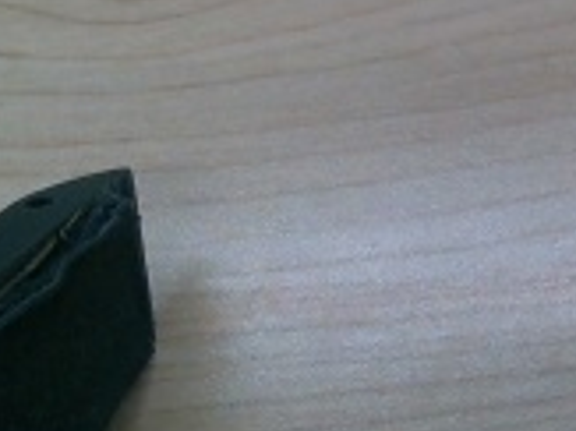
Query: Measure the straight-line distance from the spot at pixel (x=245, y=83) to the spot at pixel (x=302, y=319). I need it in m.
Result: Just about 0.043 metres.
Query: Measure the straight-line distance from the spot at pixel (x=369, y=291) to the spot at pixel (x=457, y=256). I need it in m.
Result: Just about 0.015 metres.
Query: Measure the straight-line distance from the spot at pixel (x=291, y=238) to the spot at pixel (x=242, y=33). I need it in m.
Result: Just about 0.040 metres.
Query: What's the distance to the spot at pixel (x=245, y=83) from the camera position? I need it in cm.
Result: I'd say 13.7 centimetres.
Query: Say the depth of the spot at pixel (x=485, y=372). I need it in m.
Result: It's about 0.110 metres away.
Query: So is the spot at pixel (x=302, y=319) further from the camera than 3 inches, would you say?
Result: Yep.
